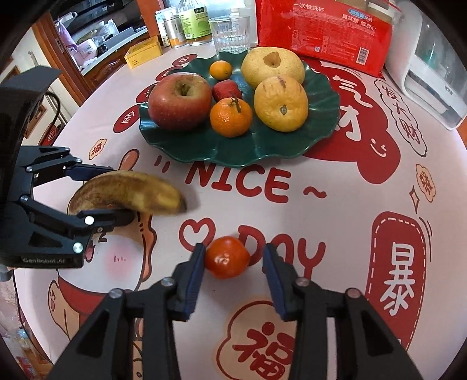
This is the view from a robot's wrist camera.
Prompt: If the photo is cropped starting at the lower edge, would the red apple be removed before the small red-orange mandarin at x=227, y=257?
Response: no

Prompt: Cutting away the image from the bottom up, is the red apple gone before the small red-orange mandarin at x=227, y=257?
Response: no

